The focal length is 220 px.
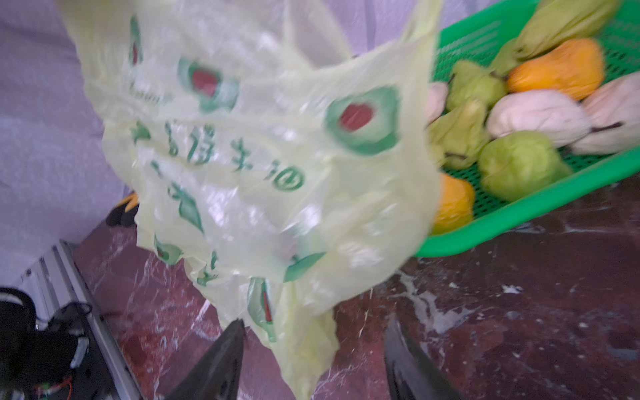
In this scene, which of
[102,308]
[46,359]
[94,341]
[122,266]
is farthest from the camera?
[122,266]

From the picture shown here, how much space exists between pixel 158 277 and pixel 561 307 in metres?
0.52

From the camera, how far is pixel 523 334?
20.7cm

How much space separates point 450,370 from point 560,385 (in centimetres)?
8.0

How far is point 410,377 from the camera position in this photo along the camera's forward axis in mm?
69

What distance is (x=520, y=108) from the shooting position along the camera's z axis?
24.9cm

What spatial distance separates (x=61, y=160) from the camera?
1.599 ft

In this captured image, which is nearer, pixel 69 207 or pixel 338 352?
pixel 338 352

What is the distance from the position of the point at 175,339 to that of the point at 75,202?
459mm

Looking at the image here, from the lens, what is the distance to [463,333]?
0.22m

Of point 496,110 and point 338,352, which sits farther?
point 496,110

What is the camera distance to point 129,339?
0.33m

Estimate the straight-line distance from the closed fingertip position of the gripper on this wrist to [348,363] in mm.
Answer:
180

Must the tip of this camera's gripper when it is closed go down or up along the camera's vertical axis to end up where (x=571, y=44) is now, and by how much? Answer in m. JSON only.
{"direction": "up", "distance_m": 0.215}

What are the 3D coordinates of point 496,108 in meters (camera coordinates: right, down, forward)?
(0.221, -0.104, 0.269)

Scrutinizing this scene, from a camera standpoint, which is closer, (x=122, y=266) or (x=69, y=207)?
(x=122, y=266)

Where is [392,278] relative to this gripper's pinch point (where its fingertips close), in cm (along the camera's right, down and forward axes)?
(9.4, 3.5, 17.0)

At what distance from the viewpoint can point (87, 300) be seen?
396 mm

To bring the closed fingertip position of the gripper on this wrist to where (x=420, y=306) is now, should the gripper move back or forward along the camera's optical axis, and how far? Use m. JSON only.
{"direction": "forward", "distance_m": 0.147}

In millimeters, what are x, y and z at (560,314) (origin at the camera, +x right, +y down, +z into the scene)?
(229, 97, 207)

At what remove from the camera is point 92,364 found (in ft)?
1.04

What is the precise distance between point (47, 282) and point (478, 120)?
2.597 feet

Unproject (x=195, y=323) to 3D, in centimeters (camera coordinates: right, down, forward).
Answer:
(-16.3, 15.8, 31.1)

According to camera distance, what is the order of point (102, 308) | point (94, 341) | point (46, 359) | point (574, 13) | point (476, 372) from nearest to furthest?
point (476, 372) < point (574, 13) < point (46, 359) < point (94, 341) < point (102, 308)

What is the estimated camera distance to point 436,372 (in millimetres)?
66

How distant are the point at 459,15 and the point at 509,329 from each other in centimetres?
49.9

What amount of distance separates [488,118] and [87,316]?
657 mm
